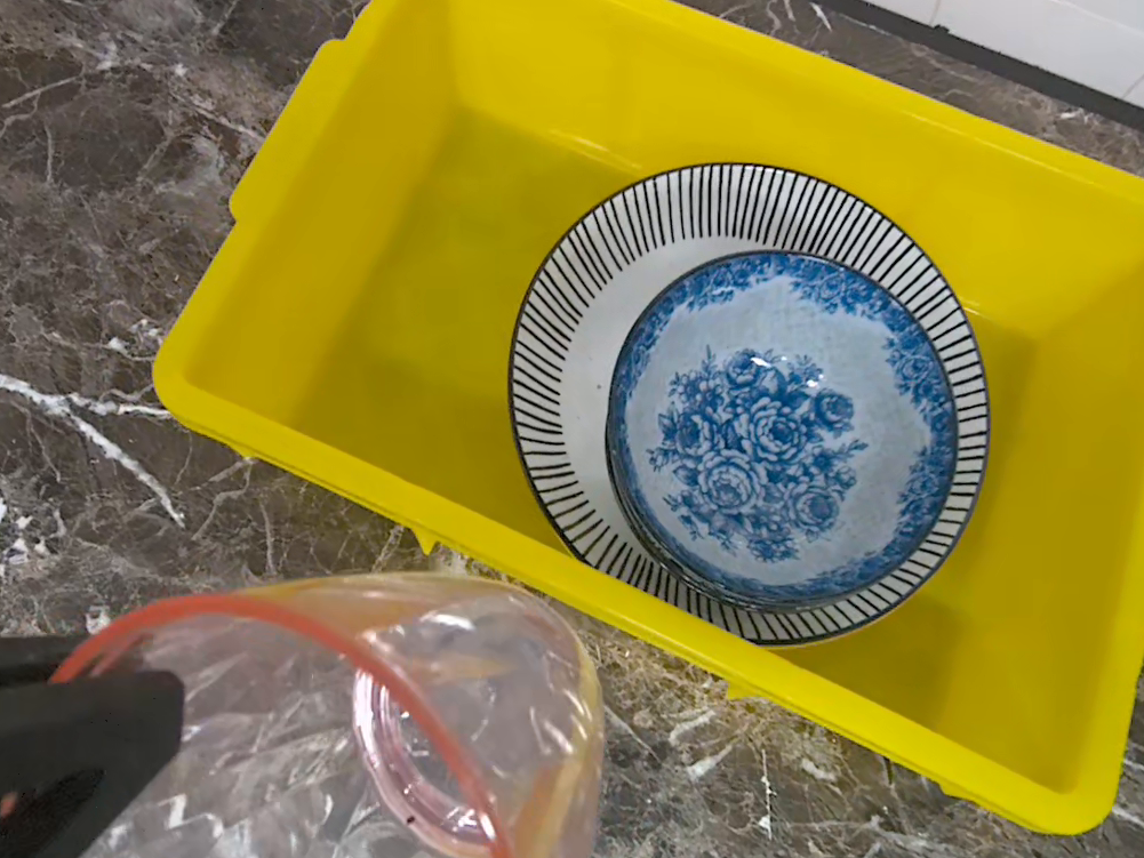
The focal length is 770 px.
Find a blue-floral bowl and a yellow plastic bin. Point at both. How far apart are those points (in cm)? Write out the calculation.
Blue-floral bowl: pixel (778, 393), depth ≈ 30.6 cm
Yellow plastic bin: pixel (520, 83), depth ≈ 39.3 cm
Gap across the image ≈ 18.9 cm
Depth gap = 39.3 − 30.6 = 8.7 cm
Total distance = √(gap across the image² + depth gap²) = √(18.9² + 8.7²) = 20.8 cm
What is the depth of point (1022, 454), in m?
0.364
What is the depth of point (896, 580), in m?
0.307
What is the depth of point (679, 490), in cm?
29.6
